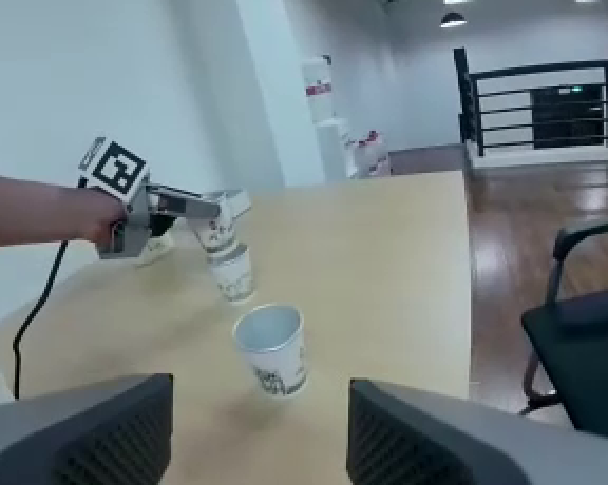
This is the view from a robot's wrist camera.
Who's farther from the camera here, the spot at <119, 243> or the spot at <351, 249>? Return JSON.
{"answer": "spot at <351, 249>"}
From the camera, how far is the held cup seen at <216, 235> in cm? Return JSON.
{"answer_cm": 46.1}
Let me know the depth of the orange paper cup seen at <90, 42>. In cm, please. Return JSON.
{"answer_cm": null}
